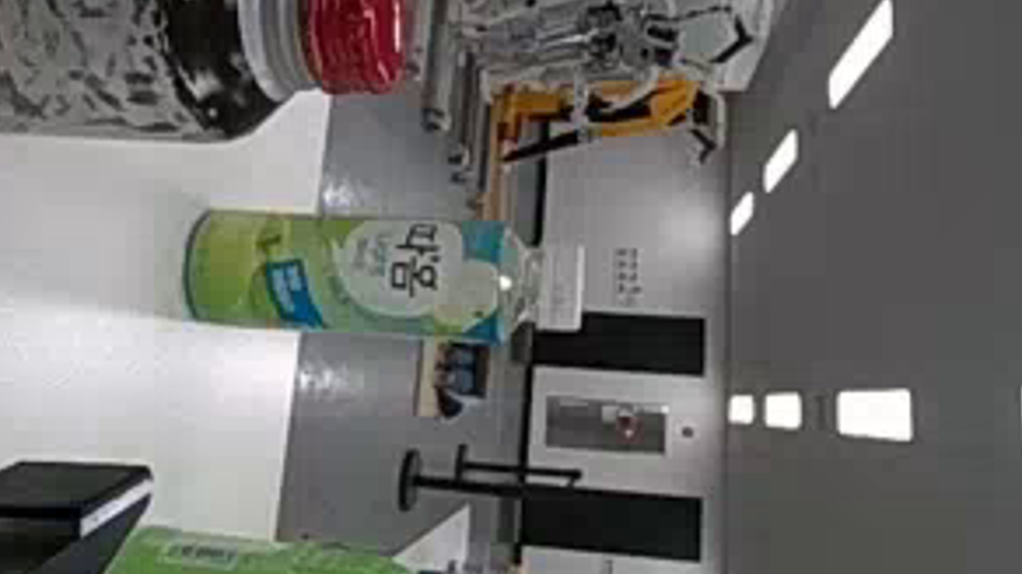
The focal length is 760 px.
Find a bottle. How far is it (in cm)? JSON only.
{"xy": [414, 278], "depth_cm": 32.8}
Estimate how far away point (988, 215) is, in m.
3.483
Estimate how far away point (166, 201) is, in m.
0.324
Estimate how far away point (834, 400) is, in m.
5.418
